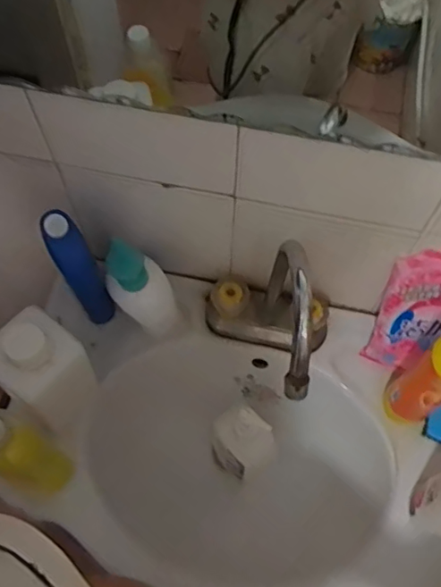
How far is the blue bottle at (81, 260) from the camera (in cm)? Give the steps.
Endpoints: (49, 211), (105, 323)
Real size ≈ 15.5 cm
Size in the image = √((105 − 49)² + (323 − 211)²) = 125 px
Focal length ≈ 560 px
Depth = focal length × real size / size in the image = 560 × 15.5 / 125 = 69.4 cm
